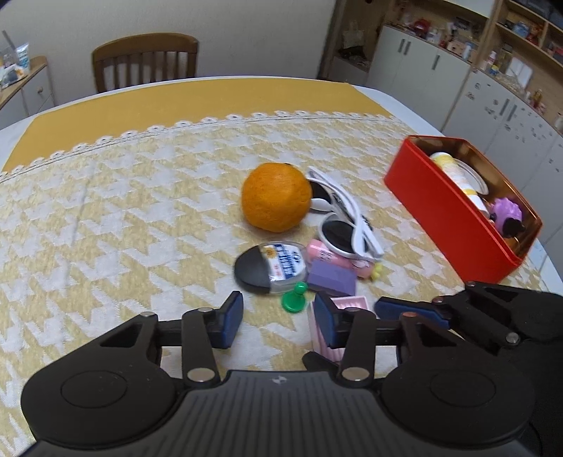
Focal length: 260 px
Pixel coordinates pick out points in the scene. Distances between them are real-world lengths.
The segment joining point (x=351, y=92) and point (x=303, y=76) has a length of 33.9 inches.
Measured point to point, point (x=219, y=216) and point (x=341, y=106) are 13.1 inches apart.
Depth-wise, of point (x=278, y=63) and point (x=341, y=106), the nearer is point (x=341, y=106).
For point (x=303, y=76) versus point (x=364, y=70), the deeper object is point (x=364, y=70).
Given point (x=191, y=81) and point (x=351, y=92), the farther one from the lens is point (x=351, y=92).
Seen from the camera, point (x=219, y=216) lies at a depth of 8.4 inches.
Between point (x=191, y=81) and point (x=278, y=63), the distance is 34.6 inches.
